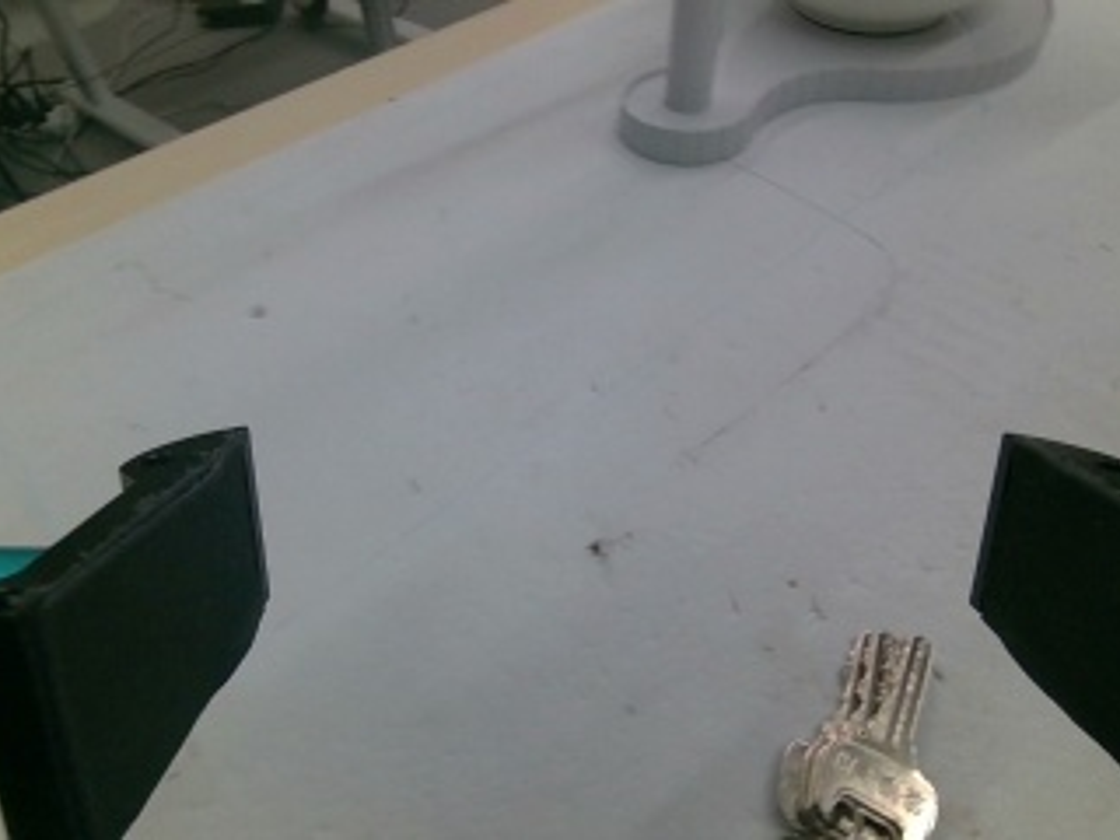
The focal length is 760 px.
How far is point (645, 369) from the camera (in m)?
0.252
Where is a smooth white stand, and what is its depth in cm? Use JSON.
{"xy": [694, 113], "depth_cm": 32.3}
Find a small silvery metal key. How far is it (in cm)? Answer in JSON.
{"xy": [855, 785], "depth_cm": 16.7}
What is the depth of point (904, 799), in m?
0.164
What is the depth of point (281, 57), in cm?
179.1
